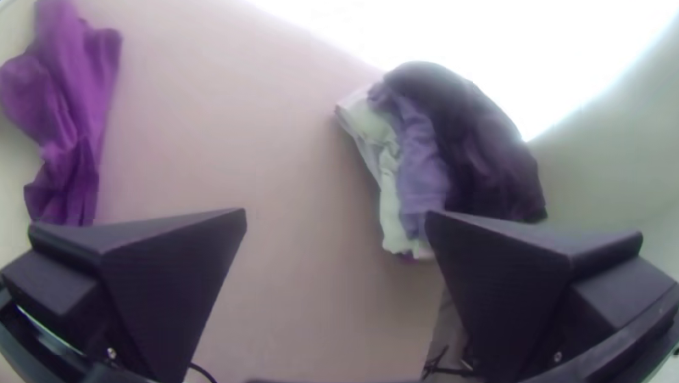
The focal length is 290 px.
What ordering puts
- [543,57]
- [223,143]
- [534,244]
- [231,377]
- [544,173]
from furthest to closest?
1. [544,173]
2. [543,57]
3. [223,143]
4. [231,377]
5. [534,244]

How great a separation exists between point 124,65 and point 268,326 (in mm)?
458

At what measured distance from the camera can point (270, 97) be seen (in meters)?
0.45

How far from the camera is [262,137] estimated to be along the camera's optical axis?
1.362 ft

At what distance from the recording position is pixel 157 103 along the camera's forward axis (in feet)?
1.19

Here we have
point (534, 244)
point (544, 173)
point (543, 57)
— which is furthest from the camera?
point (544, 173)

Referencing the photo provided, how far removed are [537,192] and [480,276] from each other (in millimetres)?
341

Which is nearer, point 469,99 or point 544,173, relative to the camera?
point 469,99

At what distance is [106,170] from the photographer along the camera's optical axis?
0.993 ft

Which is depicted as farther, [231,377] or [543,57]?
[543,57]

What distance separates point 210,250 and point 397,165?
325mm

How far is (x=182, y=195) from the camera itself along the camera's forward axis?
1.117ft

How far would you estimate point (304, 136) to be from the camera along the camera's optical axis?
442 mm

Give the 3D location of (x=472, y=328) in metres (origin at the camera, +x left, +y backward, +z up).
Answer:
(-0.040, -0.077, -0.044)

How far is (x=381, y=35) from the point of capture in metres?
0.72

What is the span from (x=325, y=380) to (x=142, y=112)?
44.9cm

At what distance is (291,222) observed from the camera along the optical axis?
38.6cm

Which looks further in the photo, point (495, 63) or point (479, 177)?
point (495, 63)

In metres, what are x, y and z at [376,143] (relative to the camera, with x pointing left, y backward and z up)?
(-0.054, -0.417, 0.068)

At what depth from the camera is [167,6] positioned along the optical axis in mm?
427

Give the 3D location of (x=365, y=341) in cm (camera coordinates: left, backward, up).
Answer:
(-3.5, -35.8, -20.6)

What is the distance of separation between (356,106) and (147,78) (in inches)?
13.42

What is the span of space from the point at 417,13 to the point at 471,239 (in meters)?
0.74
